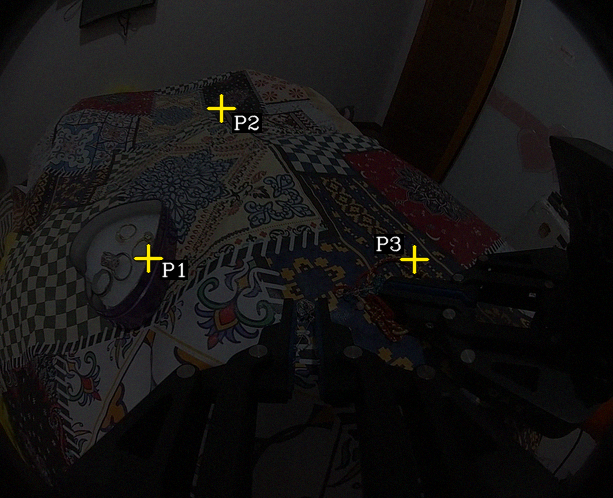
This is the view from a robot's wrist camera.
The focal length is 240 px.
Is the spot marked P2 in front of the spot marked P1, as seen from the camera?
no
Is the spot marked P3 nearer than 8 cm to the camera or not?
no
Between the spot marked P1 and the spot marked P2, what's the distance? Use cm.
52.0 cm
